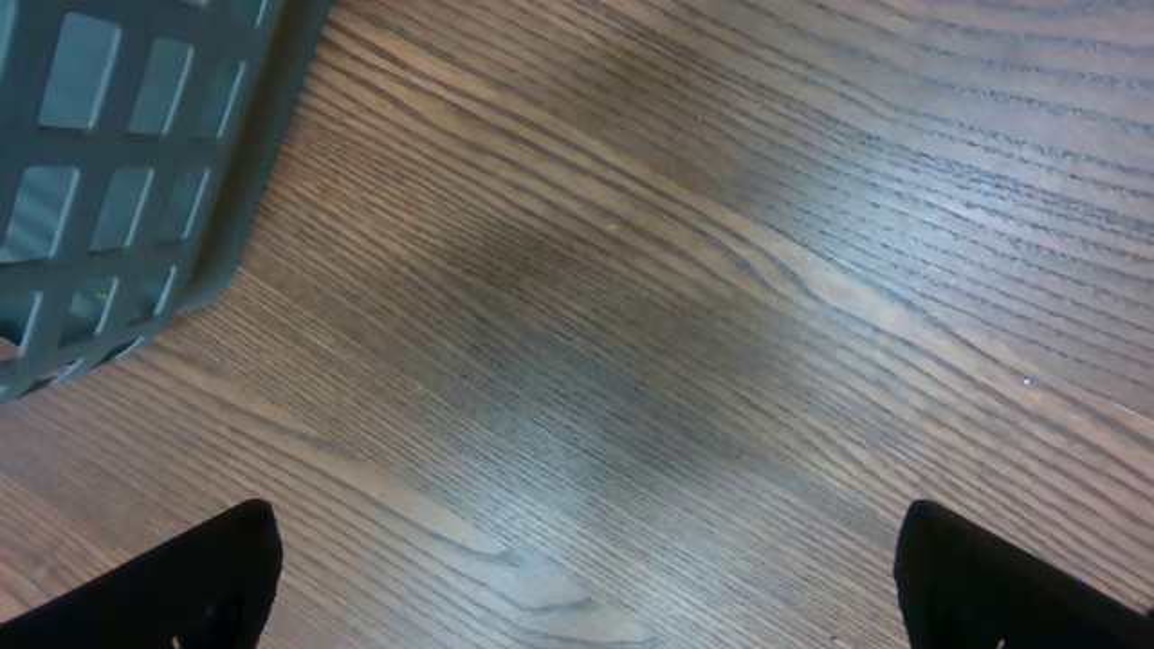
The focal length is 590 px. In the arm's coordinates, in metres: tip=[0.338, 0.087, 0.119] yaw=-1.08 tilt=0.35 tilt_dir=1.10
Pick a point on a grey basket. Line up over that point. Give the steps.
Grey basket: pixel (166, 159)
Spot straight below the gripper: (646, 361)
Offset right in the image ≈ -0.132 m
Offset up in the image ≈ 0.066 m
Image right, in the arm's axes = (cos(yaw), sin(yaw)) = (cos(-1.08), sin(-1.08)) = (0.471, -0.882)
Image up, in the arm's axes = (-sin(yaw), cos(yaw)) = (0.882, 0.471)
Move = offset right × image right + offset up × image up = -0.132 × (0.471, -0.882) + 0.066 × (0.882, 0.471) = (-0.004, 0.148) m
Target = tip + move = (0.338, 0.087) + (-0.004, 0.148) = (0.334, 0.235) m
Distance to move = √((-0.004)² + 0.148²) = 0.148 m
Lined up before the move (within 0.02 m)? 0.148 ≥ 0.02, so no
